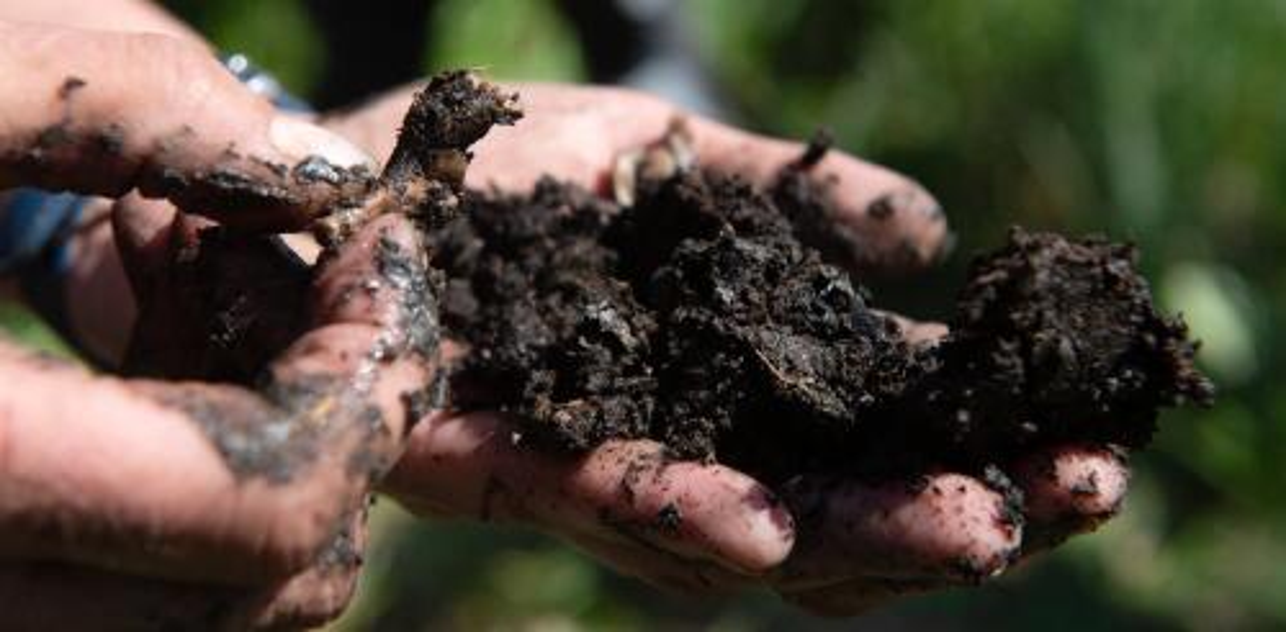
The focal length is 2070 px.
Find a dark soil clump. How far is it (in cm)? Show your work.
Location: (785, 340)
Opposite edges: (446, 301), (1210, 386)
Size in the image = √((1210 − 446)² + (386 − 301)²) = 769 px
Actual size ≈ 14.5 cm
Distance = focal length × actual size / size in the image = 2070 × 14.5 / 769 = 39.0 cm
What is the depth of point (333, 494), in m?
0.326
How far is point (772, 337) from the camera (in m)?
0.391
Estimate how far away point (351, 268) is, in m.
0.350
